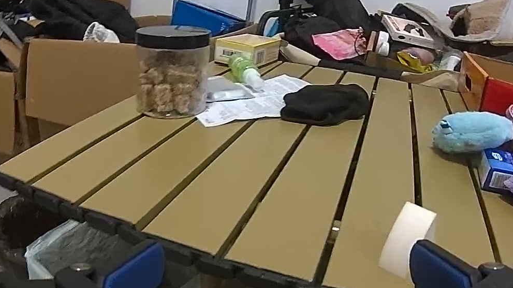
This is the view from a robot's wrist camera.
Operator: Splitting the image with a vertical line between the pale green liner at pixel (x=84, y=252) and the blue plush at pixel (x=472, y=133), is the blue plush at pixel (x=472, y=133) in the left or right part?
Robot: Right.
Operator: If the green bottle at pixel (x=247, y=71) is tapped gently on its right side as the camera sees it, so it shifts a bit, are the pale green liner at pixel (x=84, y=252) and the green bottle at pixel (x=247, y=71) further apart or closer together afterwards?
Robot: Closer together.
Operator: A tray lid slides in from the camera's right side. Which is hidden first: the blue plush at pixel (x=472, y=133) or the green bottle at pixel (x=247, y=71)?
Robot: The blue plush.
